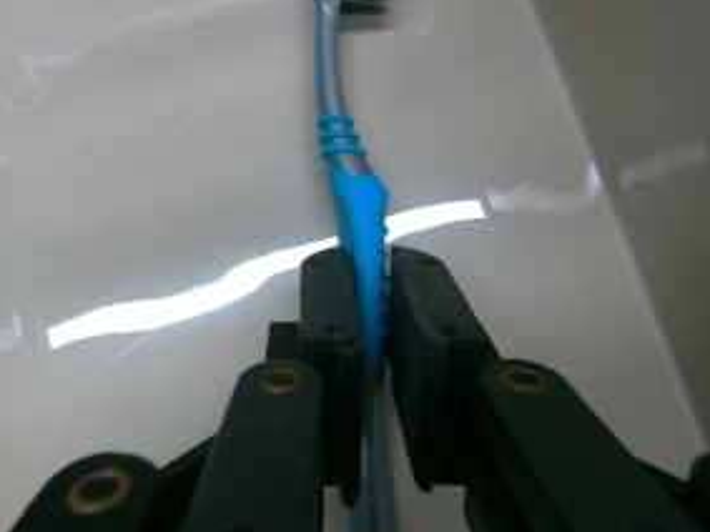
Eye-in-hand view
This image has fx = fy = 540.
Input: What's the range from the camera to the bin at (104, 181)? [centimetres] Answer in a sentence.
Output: Relative to the camera, the bin at (104, 181) sits at a depth of 12 cm.
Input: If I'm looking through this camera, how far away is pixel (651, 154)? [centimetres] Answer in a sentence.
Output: Pixel (651, 154) sits 11 cm from the camera.
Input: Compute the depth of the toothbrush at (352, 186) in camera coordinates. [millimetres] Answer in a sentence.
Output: The z-distance from the camera to the toothbrush at (352, 186) is 91 mm.
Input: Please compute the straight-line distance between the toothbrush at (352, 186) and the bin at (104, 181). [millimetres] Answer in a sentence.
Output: From the toothbrush at (352, 186) to the bin at (104, 181) it is 65 mm.
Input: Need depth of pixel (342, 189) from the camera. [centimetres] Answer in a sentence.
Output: In this image, the depth of pixel (342, 189) is roughly 9 cm.
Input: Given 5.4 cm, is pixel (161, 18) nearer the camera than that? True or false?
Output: False.
